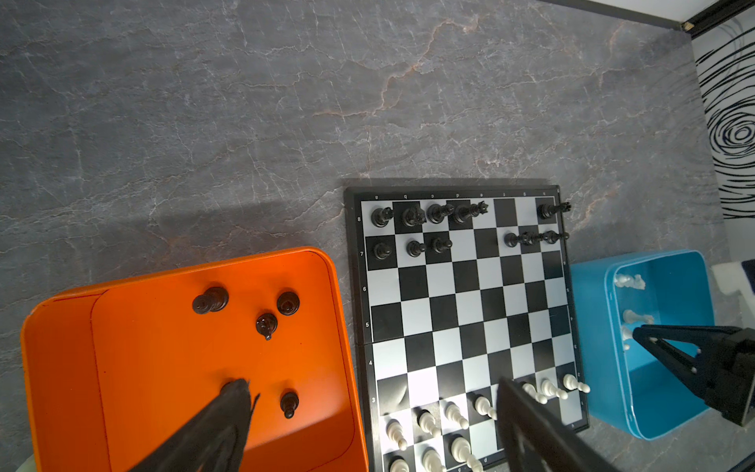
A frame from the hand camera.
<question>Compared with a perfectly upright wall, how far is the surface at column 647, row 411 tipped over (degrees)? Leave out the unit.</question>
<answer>2</answer>
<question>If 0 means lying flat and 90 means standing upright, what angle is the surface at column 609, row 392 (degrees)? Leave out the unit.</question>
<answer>87</answer>
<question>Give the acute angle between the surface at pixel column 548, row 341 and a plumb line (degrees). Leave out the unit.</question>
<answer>89</answer>
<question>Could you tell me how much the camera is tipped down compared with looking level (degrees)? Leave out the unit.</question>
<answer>71</answer>
